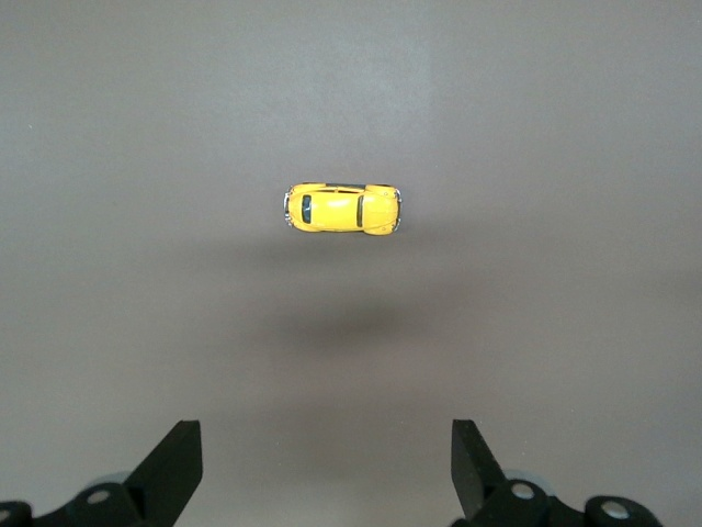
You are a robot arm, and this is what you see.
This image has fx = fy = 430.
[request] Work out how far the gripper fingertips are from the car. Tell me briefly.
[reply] Straight-line range from the fingertips to the car: 0.247 meters.
